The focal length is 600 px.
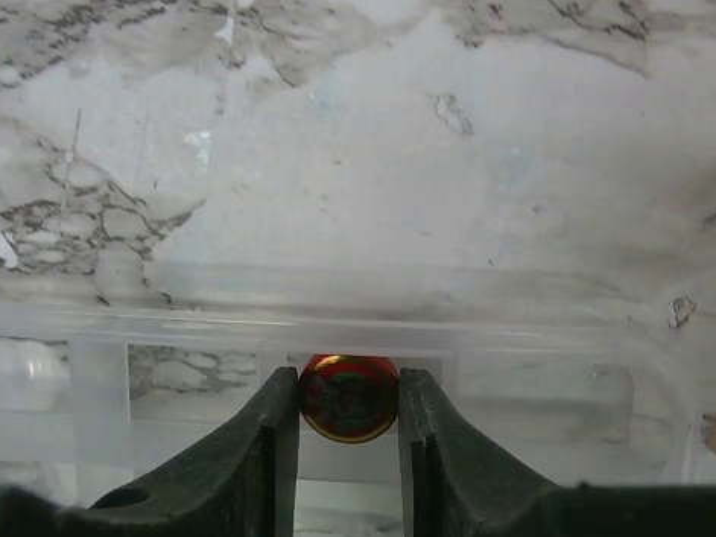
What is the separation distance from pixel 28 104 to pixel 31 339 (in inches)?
2.53

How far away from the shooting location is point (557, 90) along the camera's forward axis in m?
0.151

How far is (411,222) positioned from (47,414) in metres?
0.118

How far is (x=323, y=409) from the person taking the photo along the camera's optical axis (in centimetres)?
14.5

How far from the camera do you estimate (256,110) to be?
15.8 centimetres

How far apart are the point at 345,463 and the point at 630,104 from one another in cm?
12.1

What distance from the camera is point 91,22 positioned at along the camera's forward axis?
0.160 metres

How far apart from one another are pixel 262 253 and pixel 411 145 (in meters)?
0.048

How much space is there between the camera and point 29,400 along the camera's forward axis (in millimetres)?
173

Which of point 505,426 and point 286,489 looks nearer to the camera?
point 286,489

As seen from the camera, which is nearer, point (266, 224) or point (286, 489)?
point (286, 489)

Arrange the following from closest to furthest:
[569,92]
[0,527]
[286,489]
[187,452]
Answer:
[0,527], [187,452], [286,489], [569,92]

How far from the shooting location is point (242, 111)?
6.24 inches

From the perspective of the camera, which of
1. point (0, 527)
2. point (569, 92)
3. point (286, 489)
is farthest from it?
point (569, 92)

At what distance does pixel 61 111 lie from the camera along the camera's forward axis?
0.534 feet

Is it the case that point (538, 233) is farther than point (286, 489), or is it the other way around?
point (538, 233)

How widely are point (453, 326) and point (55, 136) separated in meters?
0.118

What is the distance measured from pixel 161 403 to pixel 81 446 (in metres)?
0.029

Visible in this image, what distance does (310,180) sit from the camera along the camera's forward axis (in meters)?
0.159

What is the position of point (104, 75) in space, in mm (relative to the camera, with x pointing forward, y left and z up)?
(161, 66, 50)

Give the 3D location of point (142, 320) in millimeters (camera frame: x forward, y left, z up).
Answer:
(167, 60, -14)

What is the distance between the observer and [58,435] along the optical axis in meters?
0.173

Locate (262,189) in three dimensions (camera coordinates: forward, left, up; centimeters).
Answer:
(16.0, 2.5, 2.1)
